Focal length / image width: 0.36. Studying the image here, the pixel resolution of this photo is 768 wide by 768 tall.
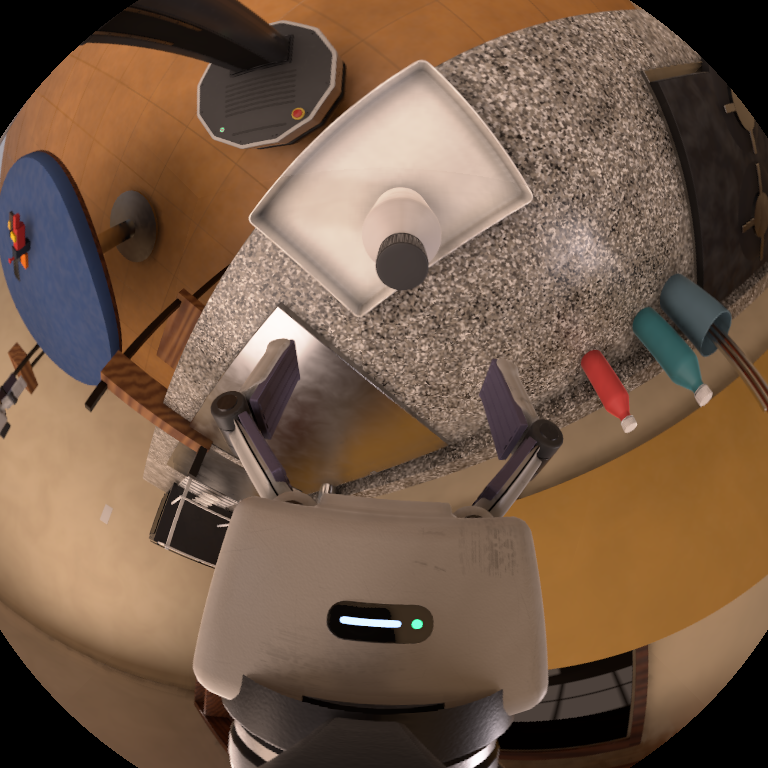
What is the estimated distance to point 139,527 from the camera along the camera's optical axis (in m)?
1.455

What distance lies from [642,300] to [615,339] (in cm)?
10.3

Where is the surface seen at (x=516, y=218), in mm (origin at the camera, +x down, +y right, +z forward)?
(-227, 182, 299)

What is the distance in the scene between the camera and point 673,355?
0.901 ft

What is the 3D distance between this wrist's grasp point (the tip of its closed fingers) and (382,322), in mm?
316

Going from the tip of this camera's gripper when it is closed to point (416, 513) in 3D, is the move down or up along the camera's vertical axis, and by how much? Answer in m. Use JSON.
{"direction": "down", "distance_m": 0.039}

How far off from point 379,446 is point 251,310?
43.4cm

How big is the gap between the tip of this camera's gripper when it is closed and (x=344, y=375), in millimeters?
379

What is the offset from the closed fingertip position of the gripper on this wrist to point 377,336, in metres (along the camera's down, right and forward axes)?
(-0.072, -0.015, 0.323)

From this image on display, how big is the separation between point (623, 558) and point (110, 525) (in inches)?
123.61

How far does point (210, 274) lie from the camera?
126.2 centimetres

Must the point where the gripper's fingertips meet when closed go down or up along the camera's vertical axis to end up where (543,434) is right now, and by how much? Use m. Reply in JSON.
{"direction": "down", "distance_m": 0.027}

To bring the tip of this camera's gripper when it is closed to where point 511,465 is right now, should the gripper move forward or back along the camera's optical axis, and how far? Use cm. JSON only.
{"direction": "back", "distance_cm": 5.6}

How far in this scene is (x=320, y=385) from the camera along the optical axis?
20.84 inches

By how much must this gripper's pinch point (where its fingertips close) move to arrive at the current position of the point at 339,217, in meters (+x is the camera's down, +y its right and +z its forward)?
(-0.213, -0.063, 0.181)

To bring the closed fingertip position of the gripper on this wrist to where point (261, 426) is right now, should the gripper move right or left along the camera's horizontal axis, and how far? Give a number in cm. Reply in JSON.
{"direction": "left", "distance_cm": 5.4}

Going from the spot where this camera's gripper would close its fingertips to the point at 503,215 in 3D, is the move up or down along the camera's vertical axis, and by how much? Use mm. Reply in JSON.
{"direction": "up", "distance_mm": 200}

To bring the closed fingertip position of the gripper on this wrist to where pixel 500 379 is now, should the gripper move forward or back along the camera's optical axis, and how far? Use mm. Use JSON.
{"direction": "back", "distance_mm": 19}

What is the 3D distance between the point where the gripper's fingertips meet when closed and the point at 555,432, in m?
0.082

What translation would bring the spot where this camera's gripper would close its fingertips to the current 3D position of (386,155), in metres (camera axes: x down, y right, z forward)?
(-0.271, -0.001, 0.119)
